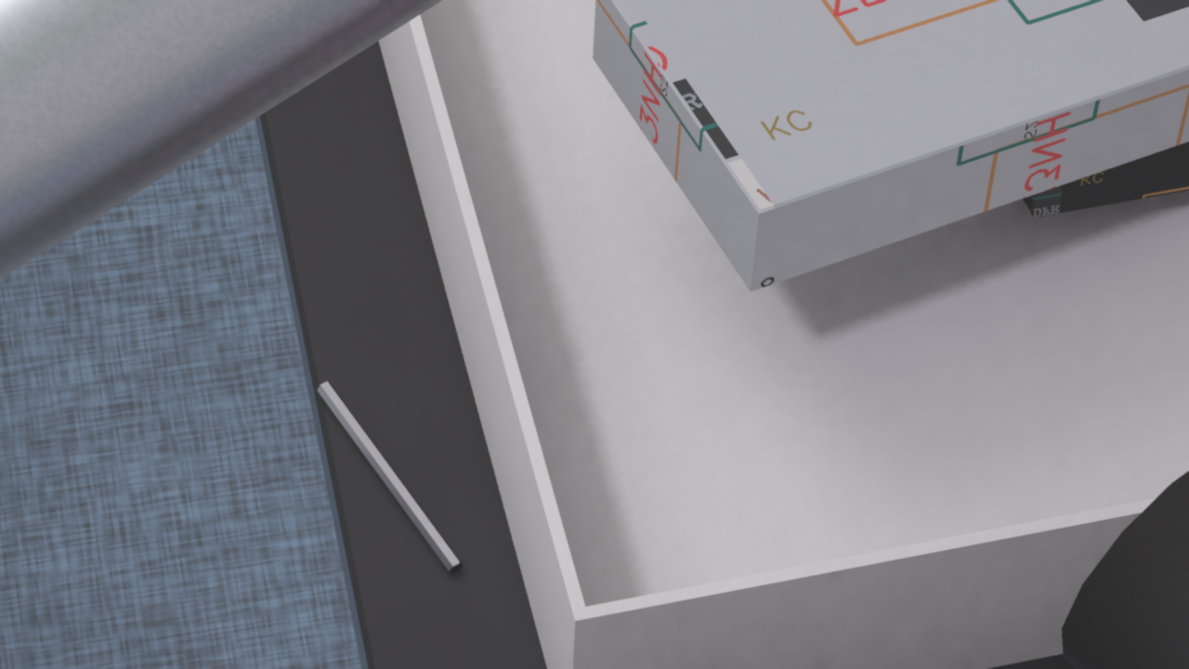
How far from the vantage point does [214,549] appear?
2052mm

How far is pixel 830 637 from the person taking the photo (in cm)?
104.6

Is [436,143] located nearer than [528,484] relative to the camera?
No

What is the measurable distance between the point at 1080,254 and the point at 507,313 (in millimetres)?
194

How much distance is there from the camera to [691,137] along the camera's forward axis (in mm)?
1088

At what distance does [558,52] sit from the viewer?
122.4 centimetres

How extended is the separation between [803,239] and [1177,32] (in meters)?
0.143

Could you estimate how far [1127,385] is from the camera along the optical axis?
114.6 cm

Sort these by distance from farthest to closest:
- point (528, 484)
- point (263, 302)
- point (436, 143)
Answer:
1. point (263, 302)
2. point (436, 143)
3. point (528, 484)

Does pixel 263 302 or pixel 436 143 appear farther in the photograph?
pixel 263 302

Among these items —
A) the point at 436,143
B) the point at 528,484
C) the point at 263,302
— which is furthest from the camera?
the point at 263,302

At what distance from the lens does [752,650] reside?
40.98 inches

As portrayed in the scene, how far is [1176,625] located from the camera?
33.09 inches

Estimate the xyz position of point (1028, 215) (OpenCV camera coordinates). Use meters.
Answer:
(0.147, -0.040, 1.187)

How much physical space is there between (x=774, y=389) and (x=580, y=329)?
0.221 feet

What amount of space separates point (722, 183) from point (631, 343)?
0.093 meters

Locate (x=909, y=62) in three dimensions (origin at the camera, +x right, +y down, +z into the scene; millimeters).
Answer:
(99, -85, 1101)

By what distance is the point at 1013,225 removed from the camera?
1.184 meters

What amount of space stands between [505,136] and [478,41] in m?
0.044

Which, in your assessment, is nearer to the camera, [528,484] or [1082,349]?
[528,484]

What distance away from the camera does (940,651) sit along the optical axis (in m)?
1.069

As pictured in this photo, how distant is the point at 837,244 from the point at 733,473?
8.6 cm

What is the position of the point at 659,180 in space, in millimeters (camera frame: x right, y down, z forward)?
(22, -52, 1191)
